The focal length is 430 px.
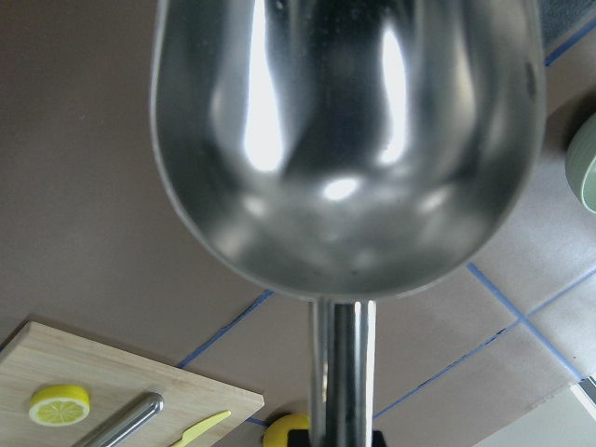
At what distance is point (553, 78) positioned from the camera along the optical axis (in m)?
0.407

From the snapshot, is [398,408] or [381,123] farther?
[398,408]

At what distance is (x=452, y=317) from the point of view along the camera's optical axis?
0.626m

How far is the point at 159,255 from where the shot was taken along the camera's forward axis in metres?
0.416

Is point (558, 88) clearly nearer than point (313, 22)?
No

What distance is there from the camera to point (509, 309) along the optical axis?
0.657 meters

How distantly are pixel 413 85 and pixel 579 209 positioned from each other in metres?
0.526

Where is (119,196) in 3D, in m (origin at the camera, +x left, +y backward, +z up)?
(0.152, -0.365, 0.022)

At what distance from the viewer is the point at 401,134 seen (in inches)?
5.14

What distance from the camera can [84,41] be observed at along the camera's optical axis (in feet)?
0.939

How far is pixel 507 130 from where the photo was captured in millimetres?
131

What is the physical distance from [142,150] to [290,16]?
0.247m

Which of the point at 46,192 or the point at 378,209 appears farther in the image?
the point at 46,192

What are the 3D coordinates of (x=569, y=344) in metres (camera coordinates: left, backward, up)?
(-0.504, -0.800, -0.228)

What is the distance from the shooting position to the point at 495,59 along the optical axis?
0.130m

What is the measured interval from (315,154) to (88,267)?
0.346m

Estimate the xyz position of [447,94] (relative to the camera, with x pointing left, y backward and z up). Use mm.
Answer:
(-45, -130, 38)

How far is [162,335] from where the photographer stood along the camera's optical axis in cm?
48.9

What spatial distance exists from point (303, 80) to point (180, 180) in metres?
0.048

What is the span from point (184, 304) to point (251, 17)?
38.4cm

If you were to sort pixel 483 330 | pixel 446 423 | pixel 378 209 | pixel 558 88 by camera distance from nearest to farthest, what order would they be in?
1. pixel 378 209
2. pixel 558 88
3. pixel 483 330
4. pixel 446 423

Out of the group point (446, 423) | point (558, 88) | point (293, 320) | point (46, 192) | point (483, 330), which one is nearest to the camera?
point (46, 192)

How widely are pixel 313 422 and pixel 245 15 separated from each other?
0.121 m
